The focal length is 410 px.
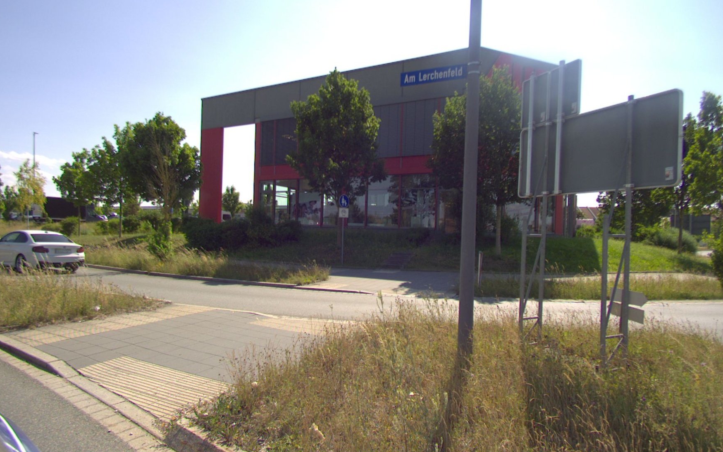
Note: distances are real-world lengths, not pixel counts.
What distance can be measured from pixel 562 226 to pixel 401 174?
11.1 metres

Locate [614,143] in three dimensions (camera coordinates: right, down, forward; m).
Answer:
(2.69, -0.85, 4.54)

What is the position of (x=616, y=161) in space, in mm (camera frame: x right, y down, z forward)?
(2721, -671, 4558)

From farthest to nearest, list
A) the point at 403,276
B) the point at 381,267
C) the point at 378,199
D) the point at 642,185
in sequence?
the point at 378,199 > the point at 381,267 > the point at 403,276 > the point at 642,185

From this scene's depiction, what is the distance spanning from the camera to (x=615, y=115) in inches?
180

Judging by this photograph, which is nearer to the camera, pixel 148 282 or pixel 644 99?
pixel 644 99

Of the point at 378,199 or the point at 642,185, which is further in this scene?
the point at 378,199

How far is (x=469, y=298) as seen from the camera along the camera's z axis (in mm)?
10951

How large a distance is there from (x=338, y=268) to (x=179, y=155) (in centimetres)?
1467

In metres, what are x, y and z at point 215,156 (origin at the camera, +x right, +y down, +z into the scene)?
(-12.40, -5.66, 34.41)

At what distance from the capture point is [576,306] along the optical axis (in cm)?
957

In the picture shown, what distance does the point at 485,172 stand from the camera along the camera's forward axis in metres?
16.6

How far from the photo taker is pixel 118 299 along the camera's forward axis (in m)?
7.24

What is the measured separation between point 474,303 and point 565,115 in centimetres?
565

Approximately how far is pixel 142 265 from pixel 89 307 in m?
9.58

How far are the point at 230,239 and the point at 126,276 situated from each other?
836 centimetres

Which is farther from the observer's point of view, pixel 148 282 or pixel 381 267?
pixel 381 267

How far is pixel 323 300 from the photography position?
9.98 m

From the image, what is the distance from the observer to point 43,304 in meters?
6.18

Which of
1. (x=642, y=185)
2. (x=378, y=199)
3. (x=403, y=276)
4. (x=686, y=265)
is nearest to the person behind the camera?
(x=642, y=185)

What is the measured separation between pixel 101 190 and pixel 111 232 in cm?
699

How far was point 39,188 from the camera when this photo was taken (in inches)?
1416

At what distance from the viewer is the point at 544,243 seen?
16.9 ft
